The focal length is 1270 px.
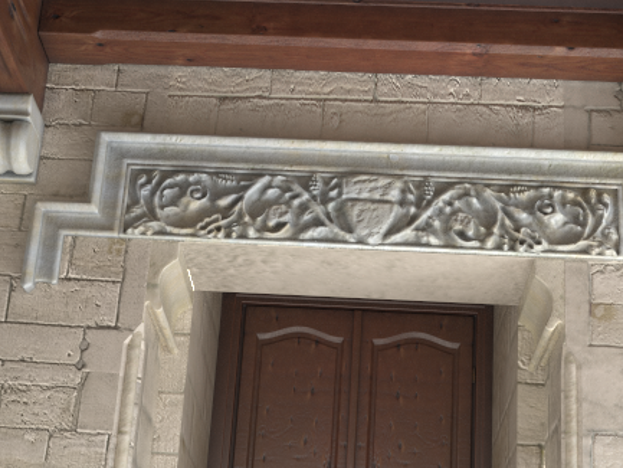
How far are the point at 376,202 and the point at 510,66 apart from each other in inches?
24.4

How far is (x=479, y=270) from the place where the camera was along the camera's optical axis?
13.2 feet

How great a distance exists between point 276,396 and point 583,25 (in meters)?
1.87

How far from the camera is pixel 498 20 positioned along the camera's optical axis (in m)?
4.06

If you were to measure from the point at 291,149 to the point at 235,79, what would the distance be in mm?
331

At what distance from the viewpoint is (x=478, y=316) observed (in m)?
5.09

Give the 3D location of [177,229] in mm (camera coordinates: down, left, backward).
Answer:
(-12, 414, -3957)

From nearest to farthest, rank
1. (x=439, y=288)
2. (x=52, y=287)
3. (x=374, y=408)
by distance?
(x=52, y=287) < (x=439, y=288) < (x=374, y=408)

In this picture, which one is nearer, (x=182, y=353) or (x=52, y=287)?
(x=52, y=287)

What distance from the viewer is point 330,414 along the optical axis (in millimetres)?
4958

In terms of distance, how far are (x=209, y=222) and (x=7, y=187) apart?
663 millimetres

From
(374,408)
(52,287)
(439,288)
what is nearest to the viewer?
(52,287)

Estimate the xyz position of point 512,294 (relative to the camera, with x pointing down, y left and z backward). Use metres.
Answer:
(0.20, -0.66, -4.19)

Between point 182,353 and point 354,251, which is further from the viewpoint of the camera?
point 182,353

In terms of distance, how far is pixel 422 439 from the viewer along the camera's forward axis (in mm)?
4905

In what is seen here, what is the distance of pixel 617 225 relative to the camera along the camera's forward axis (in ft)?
12.9

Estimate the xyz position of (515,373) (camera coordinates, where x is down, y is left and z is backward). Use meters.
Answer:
(0.46, -0.68, -4.22)

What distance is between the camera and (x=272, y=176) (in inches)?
159

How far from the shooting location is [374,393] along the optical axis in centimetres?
499

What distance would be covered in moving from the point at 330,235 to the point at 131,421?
0.83m

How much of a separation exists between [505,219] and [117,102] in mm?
1309

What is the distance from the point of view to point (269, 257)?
13.2ft
